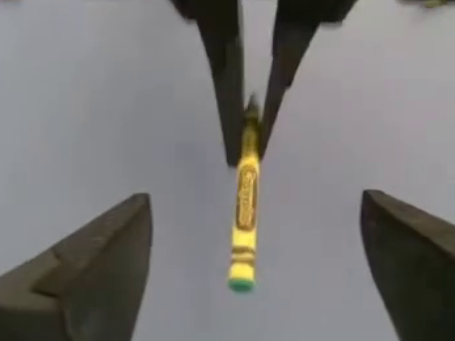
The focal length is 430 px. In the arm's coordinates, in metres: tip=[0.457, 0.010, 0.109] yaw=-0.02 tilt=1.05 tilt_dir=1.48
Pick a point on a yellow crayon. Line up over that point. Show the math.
Yellow crayon: pixel (244, 232)
Spot straight below the gripper: (231, 283)
Offset right in the picture: about 0.005 m
Offset up in the picture: about 0.018 m
Picture right, in the arm's axes = (cos(yaw), sin(yaw)) = (cos(-0.02), sin(-0.02)) = (1.000, -0.020)
Picture up, in the arm's axes = (-sin(yaw), cos(yaw)) = (0.020, 1.000)
Move = offset right * picture right + offset up * picture up = 0.005 * (1.000, -0.020) + 0.018 * (0.020, 1.000) = (0.005, 0.018) m
Goal = tip + move = (0.457, 0.010) + (0.005, 0.018) = (0.462, 0.028) m
Length of the move = sqrt(0.005^2 + 0.018^2) = 0.019 m
Lined up to begin with (within 0.02 m)? 0.019 < 0.02, so yes
